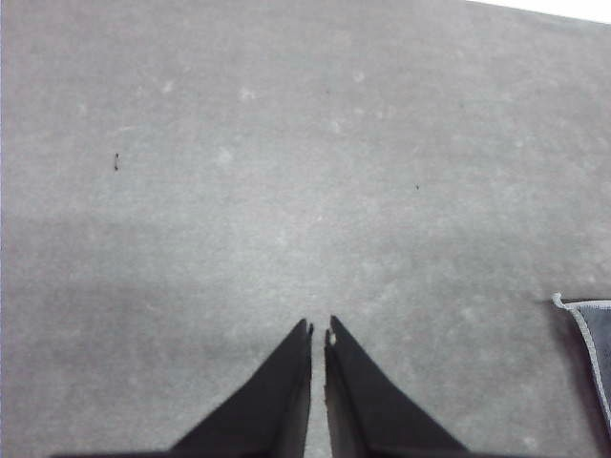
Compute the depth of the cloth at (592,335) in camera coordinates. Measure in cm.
32.6 cm from the camera.

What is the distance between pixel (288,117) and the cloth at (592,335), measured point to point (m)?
0.298 m

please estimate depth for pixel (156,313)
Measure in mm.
273 mm.

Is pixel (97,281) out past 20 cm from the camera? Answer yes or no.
Yes.

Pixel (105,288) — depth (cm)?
That's 27.4 cm.

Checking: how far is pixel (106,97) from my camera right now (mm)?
Somewhere near 353 mm.

